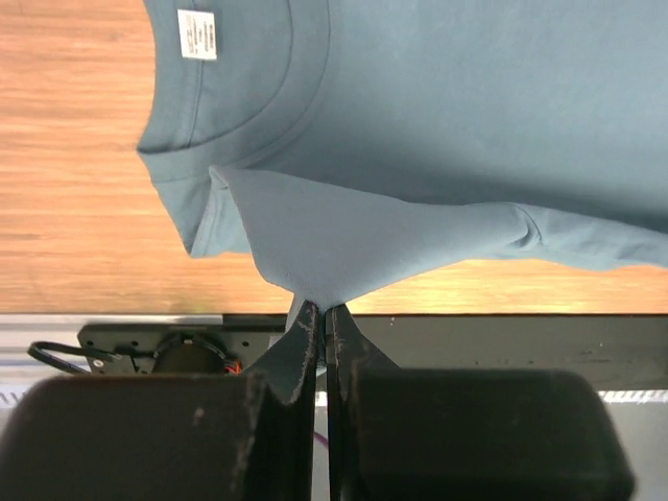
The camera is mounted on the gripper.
Which has more distance from the camera: the point at (308, 329) or the point at (328, 139)? point at (328, 139)
Determine whether the point at (299, 30) is positioned at a distance of less than 10 centimetres from the camera. (yes/no) no
Depth to the point at (473, 327), please. (in centimeters) Roughly is fine. Leave out the unit. 39
